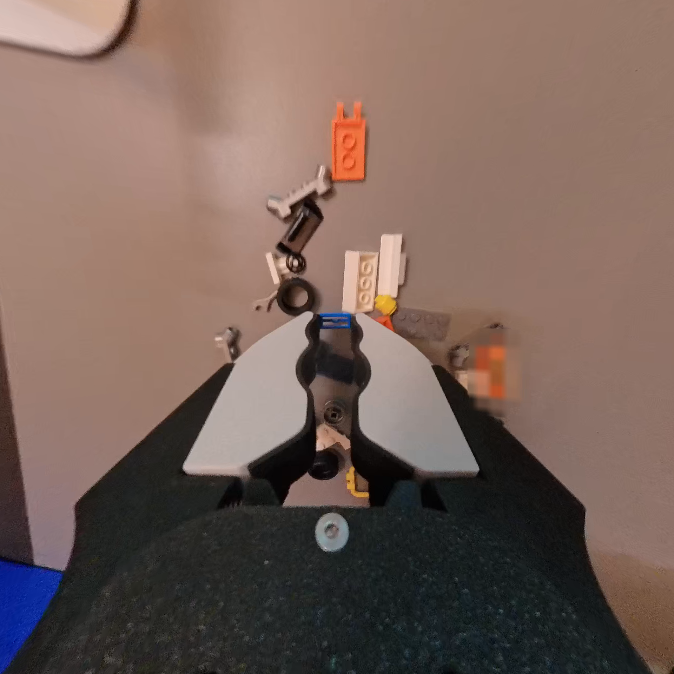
**For pixel [274, 533] and pixel [27, 155], whose distance to the camera is larger?**
pixel [27, 155]

**Estimate how far from the lens pixel [547, 24] is. Measure in cm. Digits only.**
12.3

**Determine whether pixel [366, 86] is positioned at a distance of less than 6 cm from the camera. (yes/no)**
no

**What's the camera depth reading for pixel [123, 279] (cm)? Digits only.**
16.4

